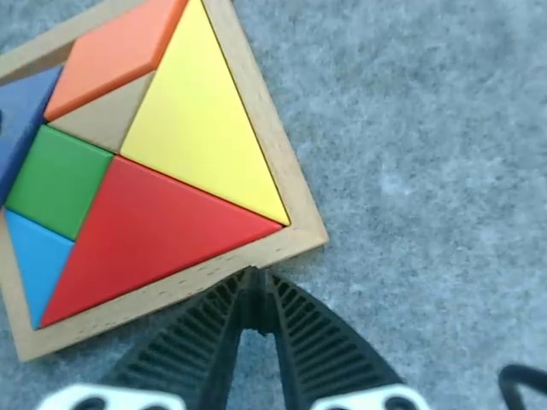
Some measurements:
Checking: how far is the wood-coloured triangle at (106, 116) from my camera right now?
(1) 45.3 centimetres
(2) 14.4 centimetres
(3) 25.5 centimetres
(2)
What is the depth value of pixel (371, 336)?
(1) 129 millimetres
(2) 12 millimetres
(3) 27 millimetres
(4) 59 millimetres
(1)
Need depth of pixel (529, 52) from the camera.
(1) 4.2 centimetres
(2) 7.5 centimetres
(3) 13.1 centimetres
(3)
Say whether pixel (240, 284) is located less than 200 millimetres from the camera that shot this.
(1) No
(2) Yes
(2)
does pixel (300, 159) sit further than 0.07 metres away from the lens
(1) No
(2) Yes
(2)
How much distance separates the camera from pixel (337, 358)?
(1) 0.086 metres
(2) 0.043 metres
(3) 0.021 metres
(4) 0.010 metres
(1)
